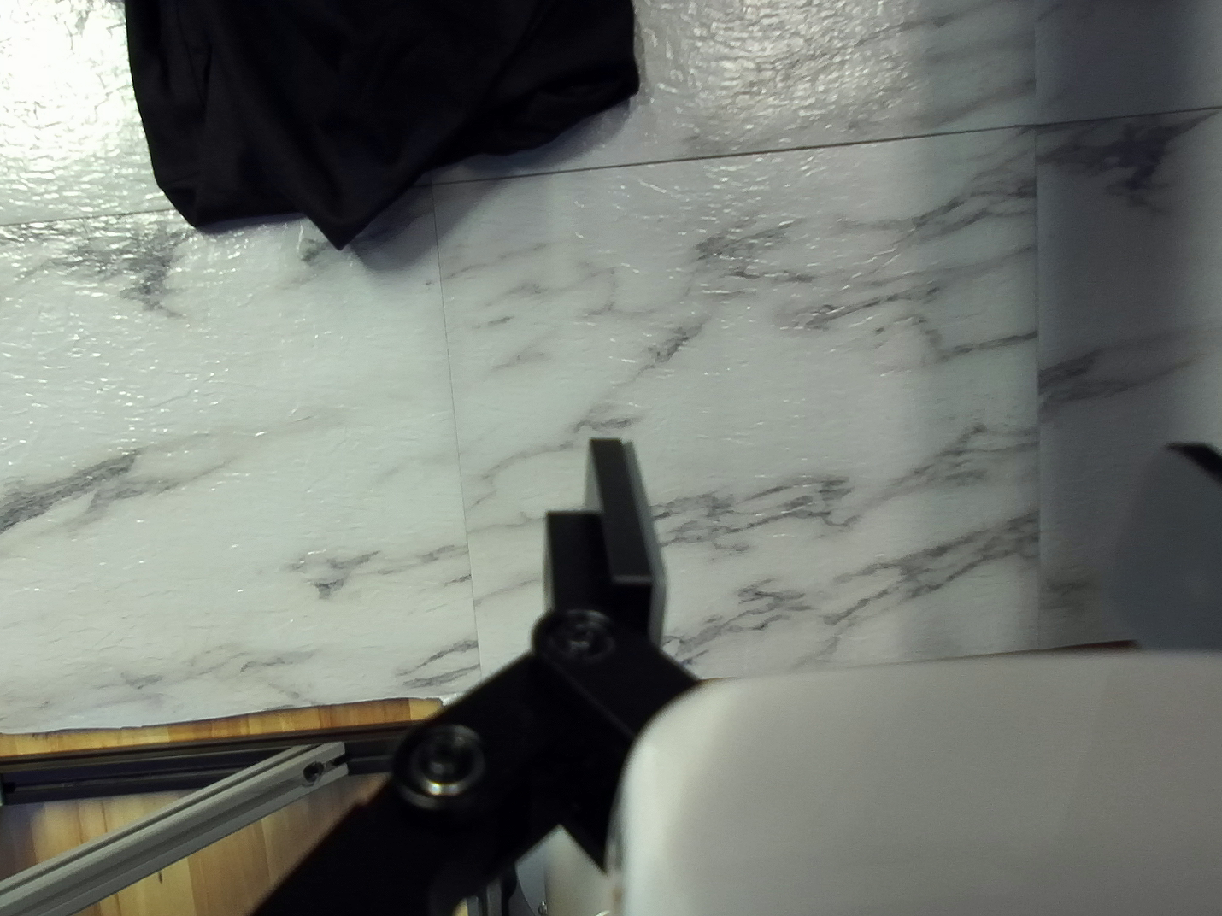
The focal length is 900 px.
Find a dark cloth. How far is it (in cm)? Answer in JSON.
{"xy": [315, 94], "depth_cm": 43.5}
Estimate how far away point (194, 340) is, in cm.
46.6
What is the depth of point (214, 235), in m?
0.457
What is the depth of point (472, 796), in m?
0.093
